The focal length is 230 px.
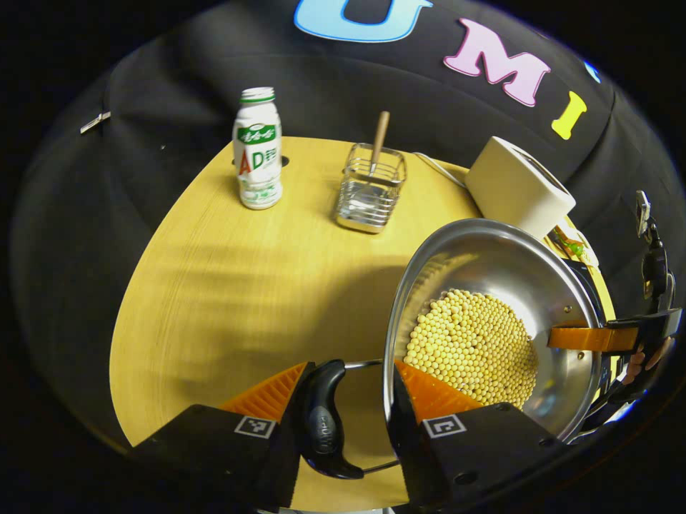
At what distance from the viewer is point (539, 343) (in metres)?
0.181

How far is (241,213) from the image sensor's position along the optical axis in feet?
0.997

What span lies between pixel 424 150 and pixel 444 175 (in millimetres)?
200

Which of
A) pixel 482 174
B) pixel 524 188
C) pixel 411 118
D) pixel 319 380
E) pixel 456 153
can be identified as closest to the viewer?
pixel 319 380

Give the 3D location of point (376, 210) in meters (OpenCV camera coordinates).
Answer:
(0.043, -0.068, 0.295)

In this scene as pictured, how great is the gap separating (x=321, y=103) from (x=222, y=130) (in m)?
0.270

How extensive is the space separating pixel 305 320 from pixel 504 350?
0.697 ft

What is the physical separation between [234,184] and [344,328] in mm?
308

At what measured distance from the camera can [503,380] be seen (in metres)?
0.152

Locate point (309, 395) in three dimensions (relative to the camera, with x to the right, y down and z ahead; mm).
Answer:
(-18, 77, 95)

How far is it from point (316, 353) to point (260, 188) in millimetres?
236

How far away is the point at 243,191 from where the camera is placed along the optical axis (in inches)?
11.26

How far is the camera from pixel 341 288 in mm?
260

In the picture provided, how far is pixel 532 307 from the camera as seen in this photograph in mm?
203

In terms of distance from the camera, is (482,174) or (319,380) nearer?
(319,380)

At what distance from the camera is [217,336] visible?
0.194 meters

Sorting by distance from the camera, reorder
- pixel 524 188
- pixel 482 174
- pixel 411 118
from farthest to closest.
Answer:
1. pixel 411 118
2. pixel 482 174
3. pixel 524 188

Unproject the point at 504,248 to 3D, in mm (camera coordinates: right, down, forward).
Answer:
(165, -11, 195)

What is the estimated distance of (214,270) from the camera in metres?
0.240

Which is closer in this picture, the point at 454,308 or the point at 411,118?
the point at 454,308

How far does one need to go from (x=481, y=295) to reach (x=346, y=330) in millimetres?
149

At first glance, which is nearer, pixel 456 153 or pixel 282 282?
pixel 282 282

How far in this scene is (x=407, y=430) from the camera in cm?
6.5
